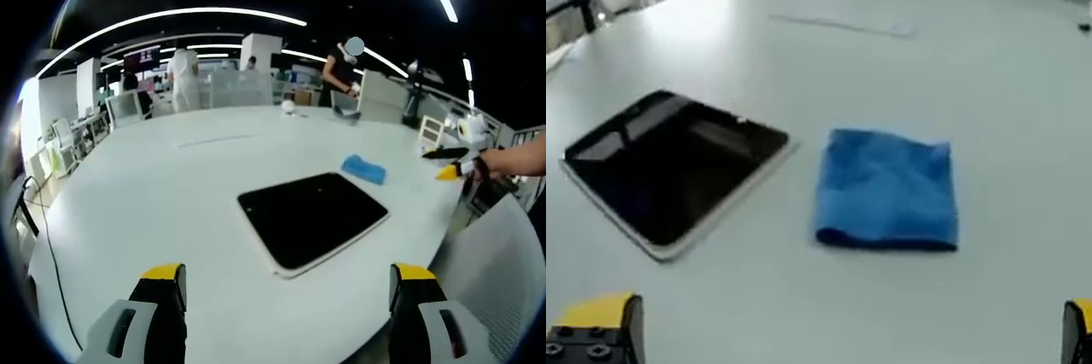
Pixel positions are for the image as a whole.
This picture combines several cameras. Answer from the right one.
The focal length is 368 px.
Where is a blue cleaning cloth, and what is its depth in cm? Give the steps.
Position in the image: (888, 188)
Endpoints: (817, 189), (953, 189)
Span in pixels = 953 - 817 = 136 px
True span ≈ 10.1 cm
Distance from the camera = focal length × true span / span in pixels = 368 × 10.1 / 136 = 27.3 cm
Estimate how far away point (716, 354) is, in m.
0.172
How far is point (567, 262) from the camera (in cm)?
21.6
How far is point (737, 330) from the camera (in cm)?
18.6
